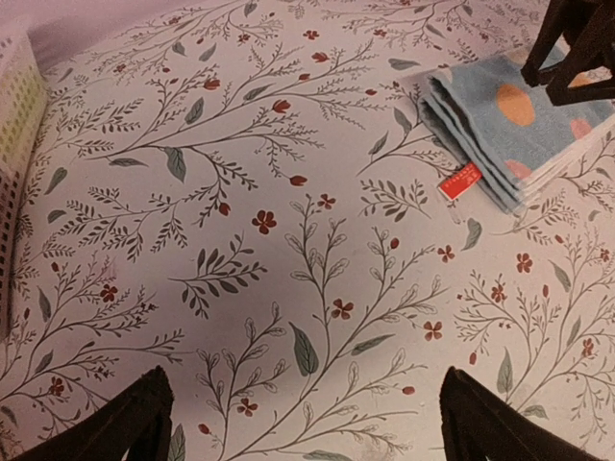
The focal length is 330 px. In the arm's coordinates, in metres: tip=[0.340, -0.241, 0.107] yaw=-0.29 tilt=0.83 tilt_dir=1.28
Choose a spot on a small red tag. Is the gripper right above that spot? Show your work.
Small red tag: at (468, 177)
Going straight down, the gripper lands at: (305, 373)
Gap right in the picture ≈ 0.127 m
Gap up in the picture ≈ 0.137 m
Picture right, in the arm's axes = (cos(yaw), sin(yaw)) = (cos(-0.29), sin(-0.29)) = (0.958, -0.286)
Picture up, in the arm's axes = (-sin(yaw), cos(yaw)) = (0.286, 0.958)
Move = gap right × picture right + gap up × picture up = 0.127 × (0.958, -0.286) + 0.137 × (0.286, 0.958) = (0.161, 0.095) m
Target = tip + move = (0.340, -0.241) + (0.161, 0.095) = (0.501, -0.146) m
Length of the move = √(0.161² + 0.095²) = 0.187 m
Lined up (within 0.02 m)? 0.187 ≥ 0.02, so no
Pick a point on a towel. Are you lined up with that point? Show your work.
Towel: at (498, 124)
Going straight down, the gripper lands at: (305, 373)
Gap right in the picture ≈ 0.165 m
Gap up in the picture ≈ 0.185 m
Picture right, in the arm's axes = (cos(yaw), sin(yaw)) = (cos(-0.29), sin(-0.29)) = (0.958, -0.286)
Picture up, in the arm's axes = (-sin(yaw), cos(yaw)) = (0.286, 0.958)
Move = gap right × picture right + gap up × picture up = 0.165 × (0.958, -0.286) + 0.185 × (0.286, 0.958) = (0.211, 0.130) m
Target = tip + move = (0.340, -0.241) + (0.211, 0.130) = (0.551, -0.111) m
Length of the move = √(0.211² + 0.130²) = 0.248 m
Lined up (within 0.02 m)? 0.248 ≥ 0.02, so no
